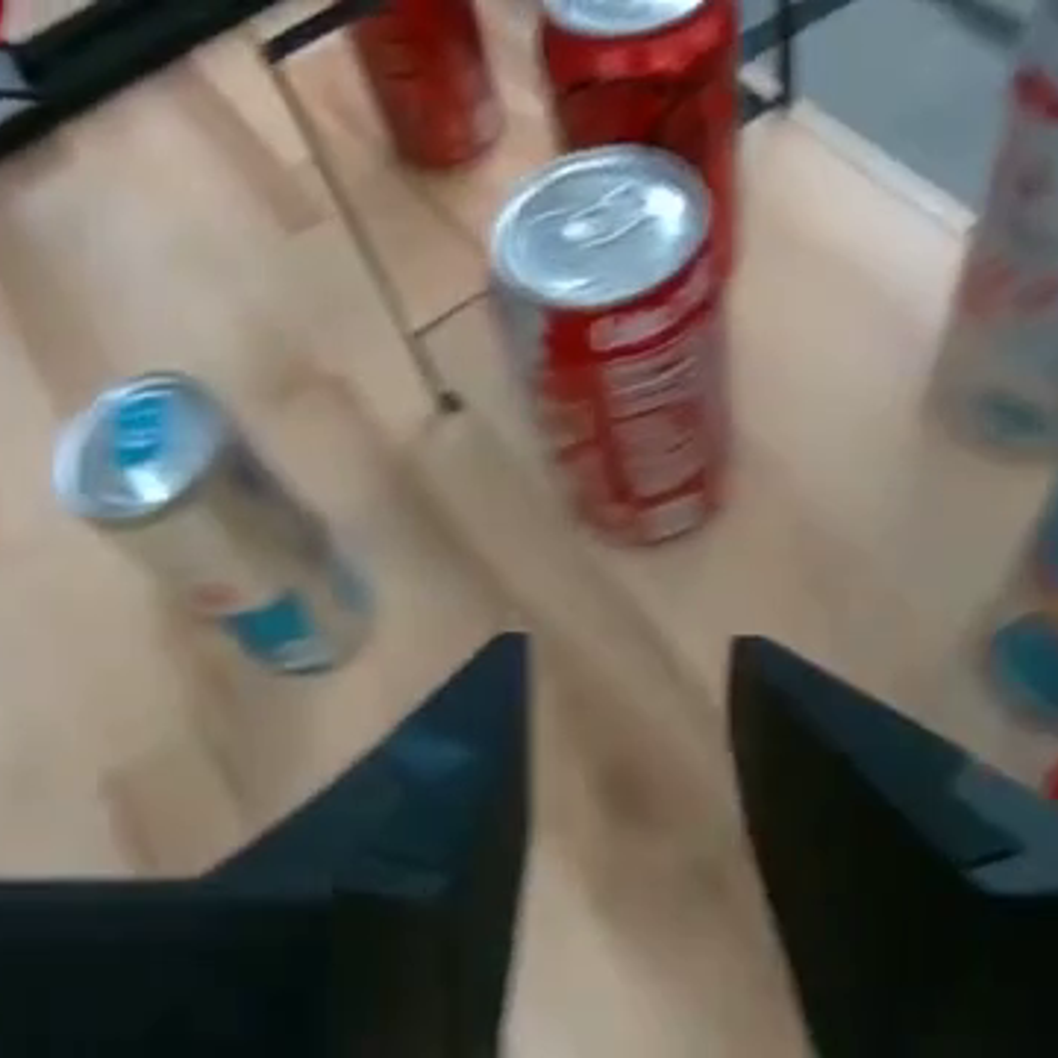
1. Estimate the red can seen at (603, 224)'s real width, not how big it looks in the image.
5.5 cm
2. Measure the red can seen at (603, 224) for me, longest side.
12.3 cm
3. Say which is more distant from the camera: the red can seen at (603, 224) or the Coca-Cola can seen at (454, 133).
the Coca-Cola can
